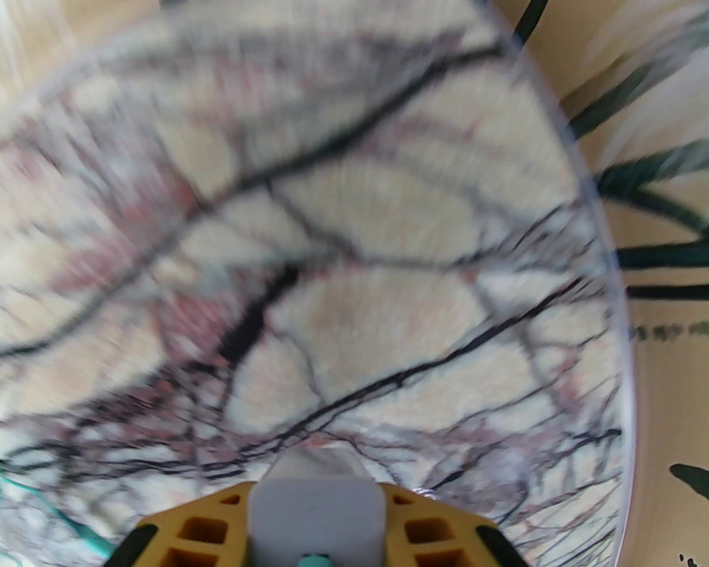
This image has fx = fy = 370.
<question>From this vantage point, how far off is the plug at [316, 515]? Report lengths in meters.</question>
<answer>Looks like 0.062 m.</answer>
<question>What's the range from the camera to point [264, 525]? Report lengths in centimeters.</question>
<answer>Roughly 6.2 cm from the viewpoint.</answer>
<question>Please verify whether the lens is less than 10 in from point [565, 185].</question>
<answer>Yes.</answer>
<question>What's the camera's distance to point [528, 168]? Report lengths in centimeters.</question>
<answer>About 15.3 cm.</answer>
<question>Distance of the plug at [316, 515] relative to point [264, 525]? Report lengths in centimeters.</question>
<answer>The distance is about 1.1 cm.</answer>
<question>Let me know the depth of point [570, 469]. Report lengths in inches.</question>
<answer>About 6.0 in.</answer>
